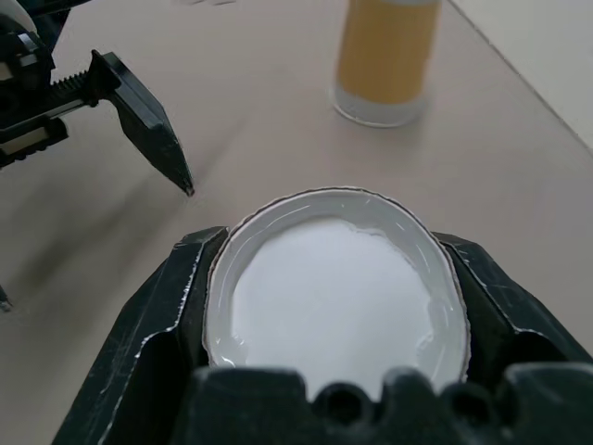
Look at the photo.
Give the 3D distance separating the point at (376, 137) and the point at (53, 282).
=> 22.0 cm
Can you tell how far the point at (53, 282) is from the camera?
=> 18.7 cm
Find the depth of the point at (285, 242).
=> 8.5 cm
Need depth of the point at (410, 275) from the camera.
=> 7.7 cm
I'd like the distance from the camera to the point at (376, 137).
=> 26.5 cm
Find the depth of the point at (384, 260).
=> 8.0 cm
